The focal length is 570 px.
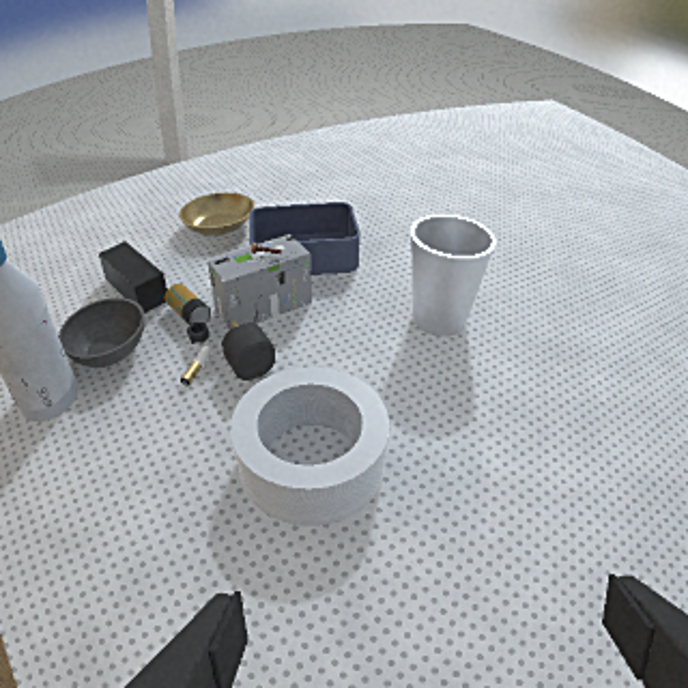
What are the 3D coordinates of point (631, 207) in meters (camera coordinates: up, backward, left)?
(0.229, -0.810, -0.444)

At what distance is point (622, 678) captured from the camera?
11.81 inches

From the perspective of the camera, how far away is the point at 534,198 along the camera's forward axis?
79.5 cm

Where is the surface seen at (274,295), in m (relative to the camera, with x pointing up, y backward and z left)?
(0.047, -0.551, 0.067)

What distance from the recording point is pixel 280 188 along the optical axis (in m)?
0.79

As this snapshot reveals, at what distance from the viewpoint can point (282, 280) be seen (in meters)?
0.55

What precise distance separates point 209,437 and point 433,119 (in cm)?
81.9

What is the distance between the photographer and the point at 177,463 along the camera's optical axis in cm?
43.2

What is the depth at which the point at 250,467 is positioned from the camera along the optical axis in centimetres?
37.3

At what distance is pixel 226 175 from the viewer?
82.2 centimetres

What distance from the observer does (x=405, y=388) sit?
497 mm
